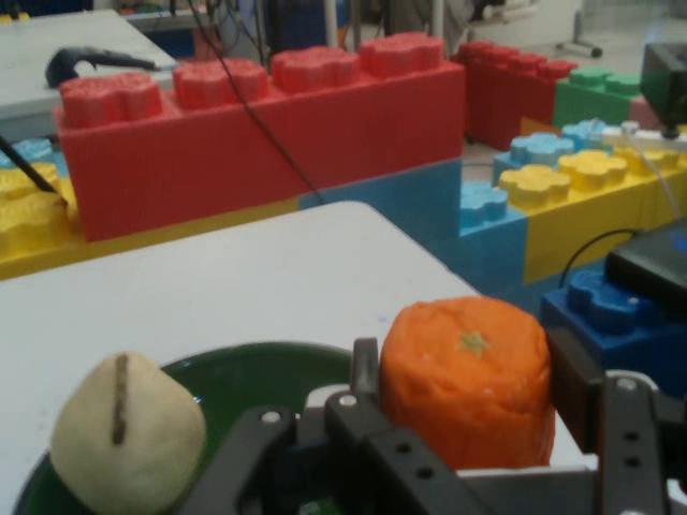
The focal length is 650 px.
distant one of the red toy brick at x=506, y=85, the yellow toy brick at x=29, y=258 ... The red toy brick
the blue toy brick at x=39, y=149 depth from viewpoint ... 110.8 cm
